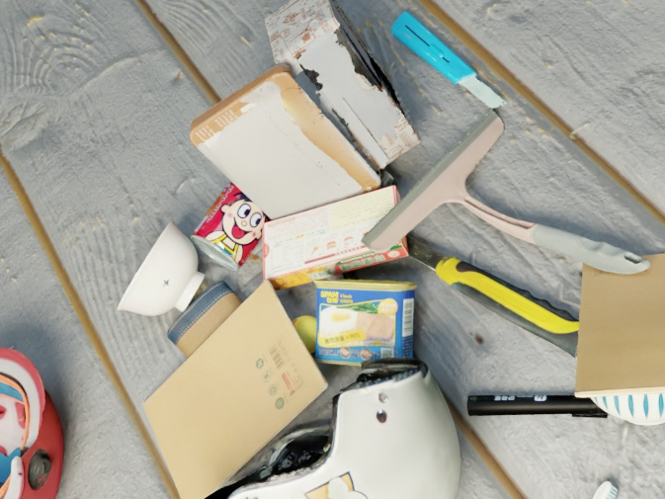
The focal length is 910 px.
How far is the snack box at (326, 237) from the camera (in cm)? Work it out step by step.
Opposite edges: (263, 277), (404, 239)
True size across the view ≈ 15.4 cm
Apparent size = √((404 − 263)² + (277 − 239)²) = 146 px
Distance from the camera = focal length × true size ÷ apparent size = 910 × 15.4 ÷ 146 = 96.0 cm
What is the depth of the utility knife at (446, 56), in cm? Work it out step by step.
Opposite edges: (396, 19), (501, 107)
True size across the view ≈ 16.0 cm
Apparent size = √((501 − 396)² + (107 − 19)²) = 137 px
Distance from the camera = focal length × true size ÷ apparent size = 910 × 16.0 ÷ 137 = 106.3 cm
